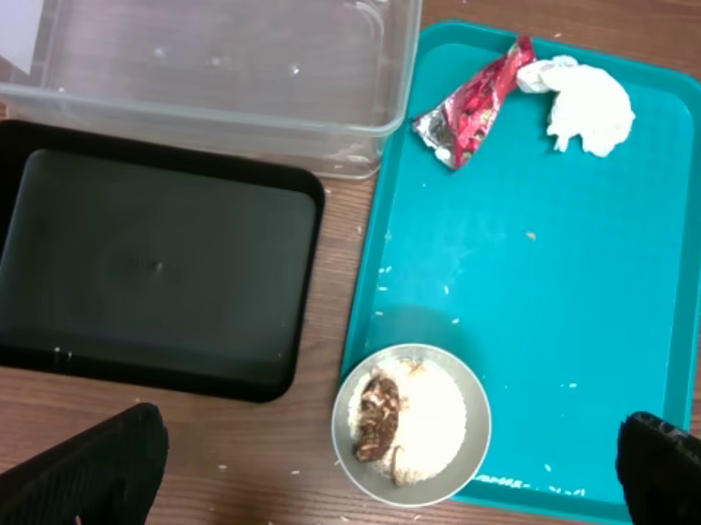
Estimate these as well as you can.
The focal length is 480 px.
With the teal tray seen at [562, 308] as the reference, the black tray seen at [127, 269] lies to the left in the picture.
To sit at the horizontal centre of the frame, the white tissue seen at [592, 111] should move left.
Looking at the gripper, you'd find the red wrapper off to the right in this shot.
The vertical direction in the image that takes the gripper away from the white tissue is down.
The red wrapper is the target; the vertical direction the teal tray seen at [562, 308] needs to travel in the image is up.
